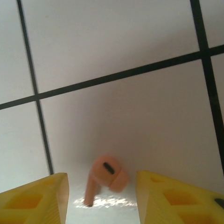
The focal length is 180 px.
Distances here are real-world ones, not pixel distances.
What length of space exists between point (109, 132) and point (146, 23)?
0.062 metres

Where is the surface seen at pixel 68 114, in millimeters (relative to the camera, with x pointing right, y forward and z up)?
(-27, 113, -2)

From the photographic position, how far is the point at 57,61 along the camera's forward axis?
0.372 feet

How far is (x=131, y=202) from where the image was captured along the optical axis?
0.346 ft

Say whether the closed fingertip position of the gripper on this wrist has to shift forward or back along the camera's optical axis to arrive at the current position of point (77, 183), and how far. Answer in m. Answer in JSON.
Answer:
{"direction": "forward", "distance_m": 0.022}

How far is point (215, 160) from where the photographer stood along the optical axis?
9.3 centimetres

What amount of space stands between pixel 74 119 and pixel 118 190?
49 millimetres

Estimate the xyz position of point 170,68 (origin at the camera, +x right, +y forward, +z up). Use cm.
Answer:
(2.9, 9.6, 2.2)

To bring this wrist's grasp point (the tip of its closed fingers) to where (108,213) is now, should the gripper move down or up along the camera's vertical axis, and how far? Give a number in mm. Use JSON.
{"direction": "down", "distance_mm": 26}

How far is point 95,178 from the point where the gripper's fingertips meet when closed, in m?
0.013

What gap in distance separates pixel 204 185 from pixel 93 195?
0.061m

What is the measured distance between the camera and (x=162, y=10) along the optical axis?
3.75 inches

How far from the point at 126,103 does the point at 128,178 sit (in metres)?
0.042

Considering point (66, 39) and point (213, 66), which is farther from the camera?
point (66, 39)

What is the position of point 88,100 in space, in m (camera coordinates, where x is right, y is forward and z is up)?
(-0.014, 0.109, 0.007)

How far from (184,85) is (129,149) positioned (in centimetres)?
4.4

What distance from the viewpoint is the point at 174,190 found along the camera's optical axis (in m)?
0.071

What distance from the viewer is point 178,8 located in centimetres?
9.3

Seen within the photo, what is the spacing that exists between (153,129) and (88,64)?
5.2 cm

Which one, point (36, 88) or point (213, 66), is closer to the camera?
point (213, 66)

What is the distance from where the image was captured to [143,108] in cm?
10.1

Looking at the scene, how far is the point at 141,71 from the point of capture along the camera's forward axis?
0.327 feet

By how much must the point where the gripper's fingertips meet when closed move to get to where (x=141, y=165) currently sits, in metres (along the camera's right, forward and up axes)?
(0.021, 0.010, 0.006)

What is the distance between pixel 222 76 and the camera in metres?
0.090
